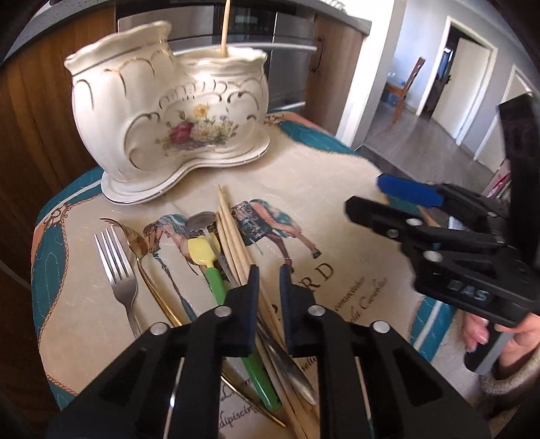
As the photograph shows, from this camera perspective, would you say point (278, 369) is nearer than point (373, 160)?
Yes

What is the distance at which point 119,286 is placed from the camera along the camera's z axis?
125 millimetres

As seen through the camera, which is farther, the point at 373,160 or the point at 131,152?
the point at 373,160

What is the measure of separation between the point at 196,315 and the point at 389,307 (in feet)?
0.480

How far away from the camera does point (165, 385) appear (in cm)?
4.5

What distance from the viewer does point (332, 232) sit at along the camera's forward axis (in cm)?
17.5

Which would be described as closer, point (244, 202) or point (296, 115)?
point (244, 202)

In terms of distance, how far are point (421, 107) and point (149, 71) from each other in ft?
12.571

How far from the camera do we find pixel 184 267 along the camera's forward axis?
0.144 meters

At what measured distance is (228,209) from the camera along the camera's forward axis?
6.90 inches

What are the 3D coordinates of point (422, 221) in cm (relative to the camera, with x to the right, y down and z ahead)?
(8.2, 0.0, 8.8)

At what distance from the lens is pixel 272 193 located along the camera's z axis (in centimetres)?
19.6

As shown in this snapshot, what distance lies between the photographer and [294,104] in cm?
60.9

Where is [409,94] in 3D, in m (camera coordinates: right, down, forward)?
(2.282, -2.048, 2.278)

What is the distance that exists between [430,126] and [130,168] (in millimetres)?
3639

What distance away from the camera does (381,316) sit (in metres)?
0.131

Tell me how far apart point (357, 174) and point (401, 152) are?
160.1cm

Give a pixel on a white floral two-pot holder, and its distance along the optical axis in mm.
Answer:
[168, 124], 126 mm

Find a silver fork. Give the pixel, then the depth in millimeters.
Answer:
(116,270), 131 millimeters

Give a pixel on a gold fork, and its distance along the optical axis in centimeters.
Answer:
(141, 250), 14.5 centimeters

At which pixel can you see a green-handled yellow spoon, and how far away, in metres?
(211,270), 0.141 metres

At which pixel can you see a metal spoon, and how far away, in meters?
(202, 221), 0.168 meters
